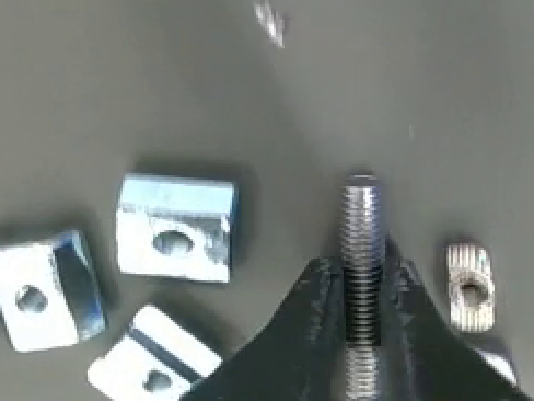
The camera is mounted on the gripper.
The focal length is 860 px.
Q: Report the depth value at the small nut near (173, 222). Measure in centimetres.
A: 14.0 cm, roughly.
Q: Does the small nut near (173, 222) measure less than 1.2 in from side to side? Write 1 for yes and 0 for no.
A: 1
